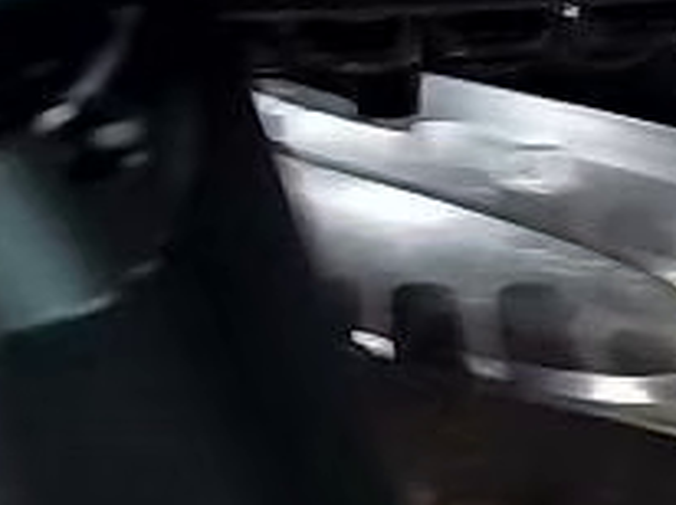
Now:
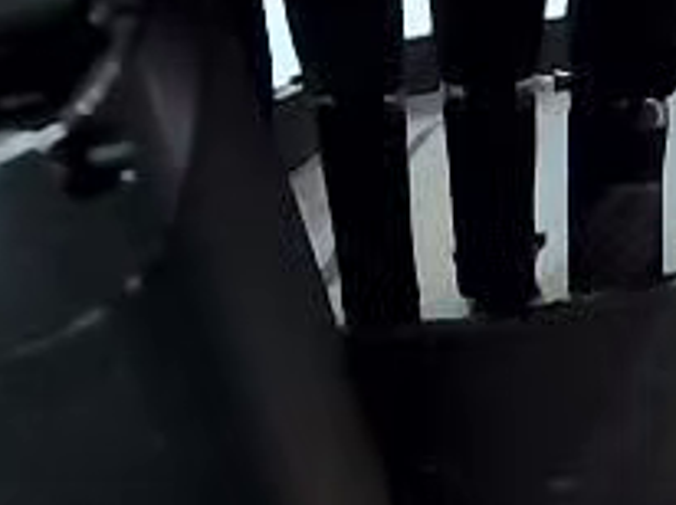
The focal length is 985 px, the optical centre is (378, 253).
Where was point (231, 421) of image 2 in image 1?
on the gripper
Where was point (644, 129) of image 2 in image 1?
moved
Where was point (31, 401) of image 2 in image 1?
on the gripper
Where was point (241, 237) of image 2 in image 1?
on the gripper
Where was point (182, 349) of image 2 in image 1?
on the gripper
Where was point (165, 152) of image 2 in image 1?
on the gripper
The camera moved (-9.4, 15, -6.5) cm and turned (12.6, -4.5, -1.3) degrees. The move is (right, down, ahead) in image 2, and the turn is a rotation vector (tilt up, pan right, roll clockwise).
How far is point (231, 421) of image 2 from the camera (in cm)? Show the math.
Match in image 1: it moves with the camera, so can't triangulate
Depth ≈ 6.4 cm
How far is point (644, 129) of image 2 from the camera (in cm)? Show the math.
Match in image 1: it moved, so can't triangulate
Depth ≈ 10.3 cm
